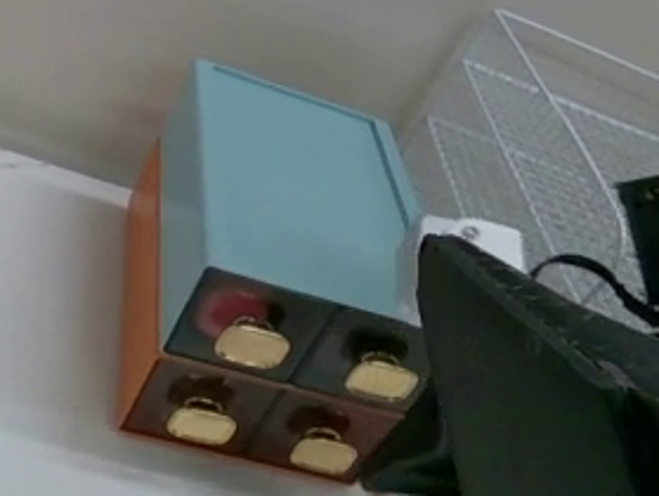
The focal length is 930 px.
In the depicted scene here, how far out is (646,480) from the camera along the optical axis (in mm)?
81

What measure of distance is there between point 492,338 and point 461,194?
57.9cm

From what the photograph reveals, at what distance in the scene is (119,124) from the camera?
751 mm

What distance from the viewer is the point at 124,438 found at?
56.3 cm

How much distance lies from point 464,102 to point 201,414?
344mm

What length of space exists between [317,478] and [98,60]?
1.170ft

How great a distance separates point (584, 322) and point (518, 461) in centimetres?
1.7

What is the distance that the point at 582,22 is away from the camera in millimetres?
741

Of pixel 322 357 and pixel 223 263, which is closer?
pixel 223 263

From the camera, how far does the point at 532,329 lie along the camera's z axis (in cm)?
10.5

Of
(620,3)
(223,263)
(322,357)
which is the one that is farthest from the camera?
(620,3)

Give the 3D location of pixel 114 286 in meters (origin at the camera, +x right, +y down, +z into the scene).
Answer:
(-0.155, 0.028, 0.658)

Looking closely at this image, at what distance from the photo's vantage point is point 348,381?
532mm

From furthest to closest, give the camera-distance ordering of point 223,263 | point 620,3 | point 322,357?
point 620,3
point 322,357
point 223,263

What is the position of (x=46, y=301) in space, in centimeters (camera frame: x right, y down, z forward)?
(-19.2, 3.7, 61.3)

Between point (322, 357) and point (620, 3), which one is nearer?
point (322, 357)

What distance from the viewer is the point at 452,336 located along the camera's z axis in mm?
135

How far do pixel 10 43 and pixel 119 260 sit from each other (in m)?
0.195

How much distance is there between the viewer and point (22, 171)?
2.307 ft

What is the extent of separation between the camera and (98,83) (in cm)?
72.6

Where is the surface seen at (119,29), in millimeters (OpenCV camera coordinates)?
(-164, -171, 697)

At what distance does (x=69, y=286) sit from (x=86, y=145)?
171mm
